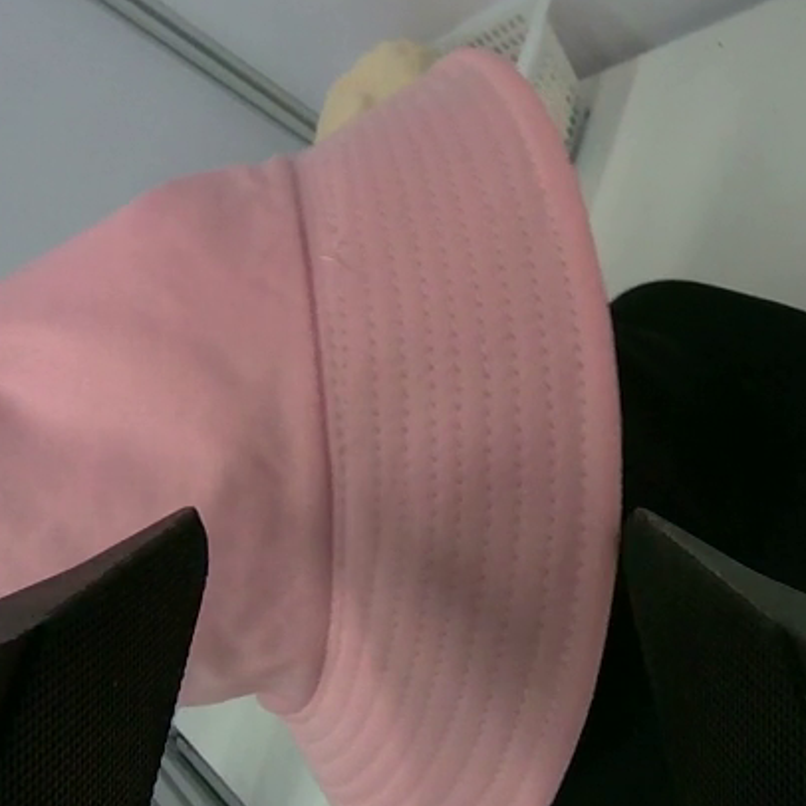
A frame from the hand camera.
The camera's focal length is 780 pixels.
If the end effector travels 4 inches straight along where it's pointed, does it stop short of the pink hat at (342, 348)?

no

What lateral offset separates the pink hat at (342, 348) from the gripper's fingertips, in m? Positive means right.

-0.017

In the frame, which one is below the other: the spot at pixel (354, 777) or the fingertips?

the spot at pixel (354, 777)

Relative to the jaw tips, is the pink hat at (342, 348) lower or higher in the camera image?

higher

